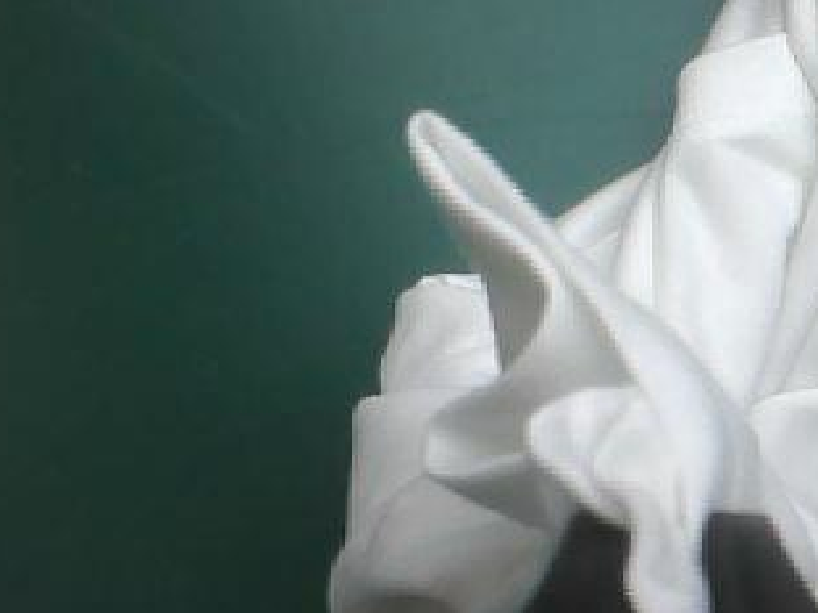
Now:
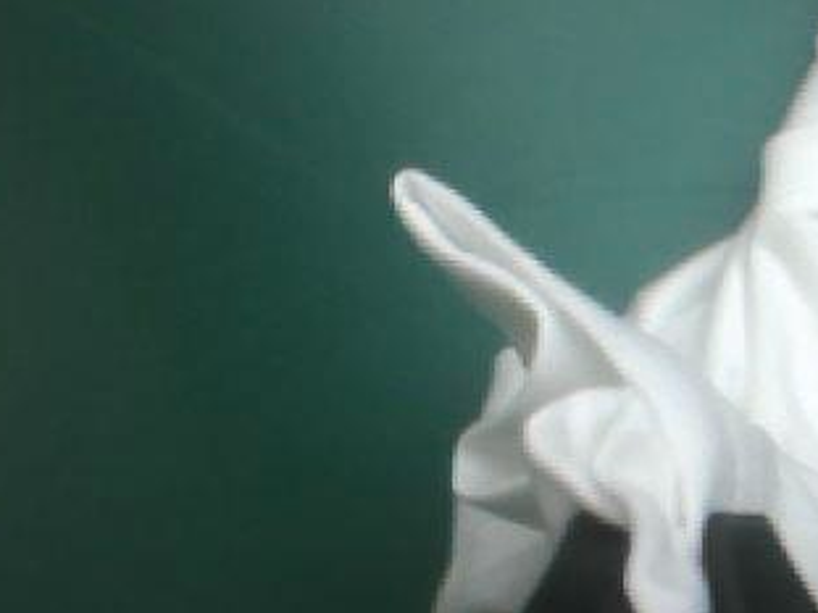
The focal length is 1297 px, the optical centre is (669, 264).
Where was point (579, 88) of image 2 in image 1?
[488, 9]
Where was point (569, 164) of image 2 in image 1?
[477, 90]
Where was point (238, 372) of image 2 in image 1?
[127, 309]
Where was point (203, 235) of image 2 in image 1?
[87, 165]
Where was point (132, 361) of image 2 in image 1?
[13, 299]
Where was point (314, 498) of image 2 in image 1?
[211, 440]
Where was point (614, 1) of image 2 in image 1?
out of view
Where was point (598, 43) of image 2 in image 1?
out of view
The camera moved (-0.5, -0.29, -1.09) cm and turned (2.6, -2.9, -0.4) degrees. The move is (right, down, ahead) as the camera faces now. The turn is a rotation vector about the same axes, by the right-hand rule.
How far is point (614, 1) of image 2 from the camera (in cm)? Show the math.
Match in image 1: out of view, so can't triangulate
Depth: about 36.9 cm
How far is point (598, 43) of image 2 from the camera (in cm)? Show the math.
Match in image 1: out of view, so can't triangulate
Depth: about 36.5 cm
